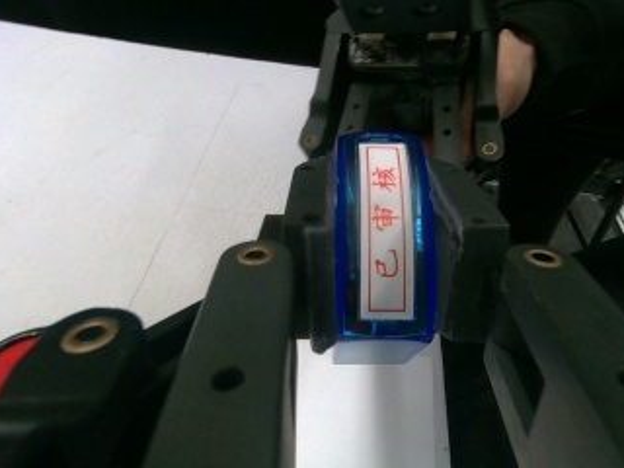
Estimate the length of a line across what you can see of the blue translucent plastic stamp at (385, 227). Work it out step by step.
Actual span ≈ 5.8 cm
Endpoints: (384, 362), (387, 134)
Span in pixels = √((387 - 384)² + (362 - 134)²) = 228 px
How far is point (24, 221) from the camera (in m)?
0.30
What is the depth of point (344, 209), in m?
0.10
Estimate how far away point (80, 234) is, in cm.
29.8
